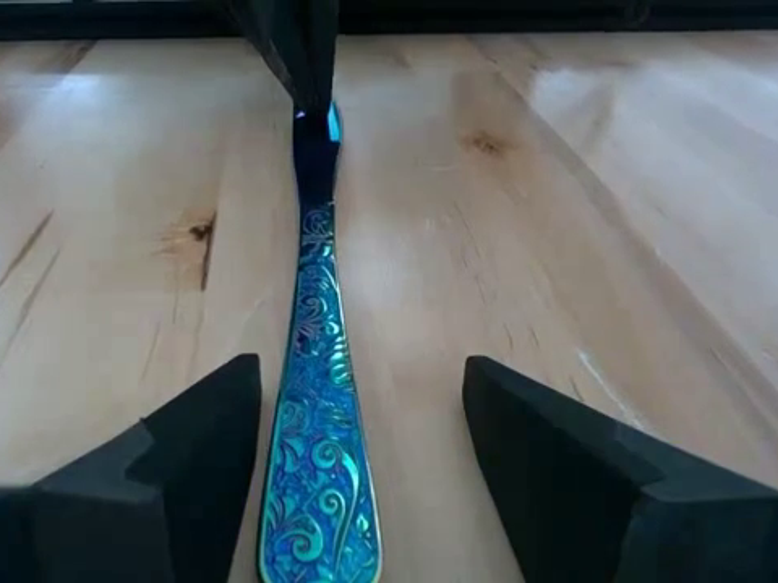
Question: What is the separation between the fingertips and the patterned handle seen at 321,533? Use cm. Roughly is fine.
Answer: 3

